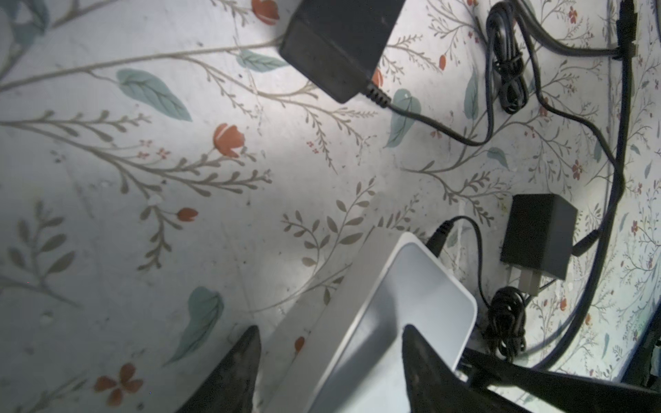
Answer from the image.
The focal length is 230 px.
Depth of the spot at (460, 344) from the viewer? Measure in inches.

Looks like 4.7 inches.

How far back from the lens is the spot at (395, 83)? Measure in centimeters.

Close to 12.4 centimeters.

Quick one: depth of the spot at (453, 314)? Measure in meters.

It's roughly 0.115 meters from the lens.

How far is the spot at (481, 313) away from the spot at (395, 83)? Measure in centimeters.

Around 15.4 centimeters, point to point.

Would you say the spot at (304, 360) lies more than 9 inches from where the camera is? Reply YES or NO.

NO

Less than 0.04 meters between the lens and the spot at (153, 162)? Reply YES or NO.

NO

